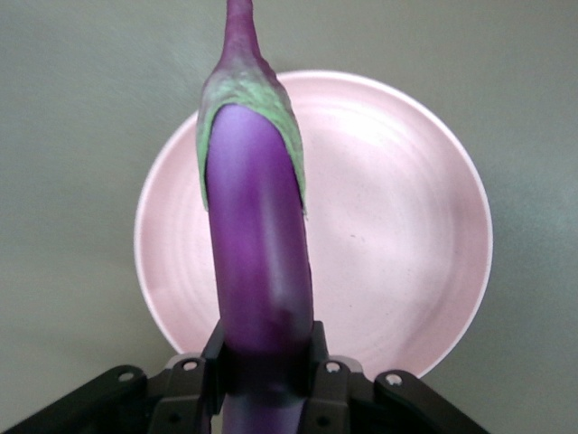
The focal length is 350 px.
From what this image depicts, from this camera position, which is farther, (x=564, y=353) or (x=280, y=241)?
(x=564, y=353)

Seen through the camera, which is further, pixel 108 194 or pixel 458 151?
pixel 108 194

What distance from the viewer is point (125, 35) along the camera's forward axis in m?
0.197

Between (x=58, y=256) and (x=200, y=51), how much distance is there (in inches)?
6.34

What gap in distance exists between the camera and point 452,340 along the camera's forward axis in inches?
7.94

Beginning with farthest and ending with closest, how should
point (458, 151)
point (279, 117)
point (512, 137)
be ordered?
point (512, 137)
point (458, 151)
point (279, 117)

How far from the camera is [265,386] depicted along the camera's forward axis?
0.415ft

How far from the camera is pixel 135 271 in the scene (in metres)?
0.231

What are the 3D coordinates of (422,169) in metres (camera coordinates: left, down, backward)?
(-0.073, -0.029, -0.194)

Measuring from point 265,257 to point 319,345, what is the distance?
43 millimetres

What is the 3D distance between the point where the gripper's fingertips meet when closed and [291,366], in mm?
39

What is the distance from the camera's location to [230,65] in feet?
0.376

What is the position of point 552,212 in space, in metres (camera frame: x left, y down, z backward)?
(-0.159, -0.005, -0.211)

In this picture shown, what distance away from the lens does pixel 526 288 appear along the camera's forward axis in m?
0.223

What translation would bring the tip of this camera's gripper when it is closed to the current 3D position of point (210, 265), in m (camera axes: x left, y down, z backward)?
(0.040, -0.034, -0.055)

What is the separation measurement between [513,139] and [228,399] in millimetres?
204

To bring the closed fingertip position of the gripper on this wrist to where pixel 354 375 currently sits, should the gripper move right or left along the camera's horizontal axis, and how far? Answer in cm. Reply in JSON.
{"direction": "right", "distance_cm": 3.2}

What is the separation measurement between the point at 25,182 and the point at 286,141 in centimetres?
19.4

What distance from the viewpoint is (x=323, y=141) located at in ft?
0.646

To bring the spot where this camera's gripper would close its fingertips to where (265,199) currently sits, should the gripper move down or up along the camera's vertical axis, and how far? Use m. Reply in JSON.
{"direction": "up", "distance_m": 0.069}

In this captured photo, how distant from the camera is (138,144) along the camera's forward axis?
211 millimetres

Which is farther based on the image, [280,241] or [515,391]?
[515,391]

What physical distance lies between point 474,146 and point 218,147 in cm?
15.8

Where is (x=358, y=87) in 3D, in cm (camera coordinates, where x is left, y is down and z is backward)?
(-3.4, -6.7, -17.6)

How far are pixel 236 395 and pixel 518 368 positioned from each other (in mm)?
209

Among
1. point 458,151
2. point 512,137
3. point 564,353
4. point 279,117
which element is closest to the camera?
point 279,117

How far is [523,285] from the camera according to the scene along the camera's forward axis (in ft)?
0.730
